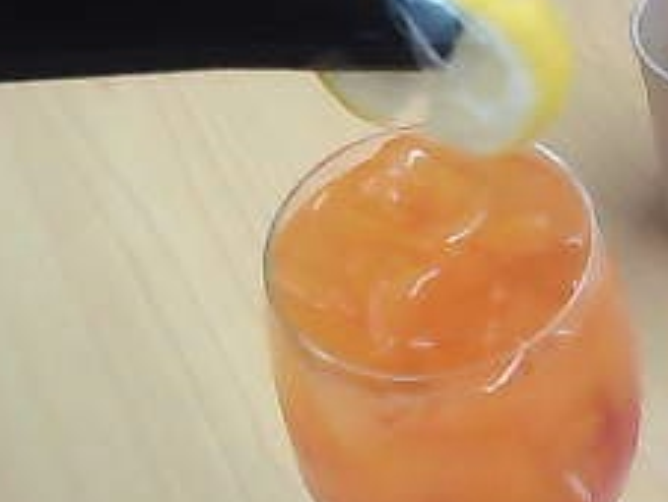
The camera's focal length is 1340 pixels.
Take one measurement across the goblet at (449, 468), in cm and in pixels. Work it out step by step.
True span ≈ 6.8 cm
Edge pixels: (304, 479), (635, 454)
Span in the image = √((635 - 304)² + (479 - 454)²) = 332 px
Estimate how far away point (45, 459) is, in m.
0.486
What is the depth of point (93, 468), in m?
0.480
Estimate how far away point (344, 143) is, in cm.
56.7
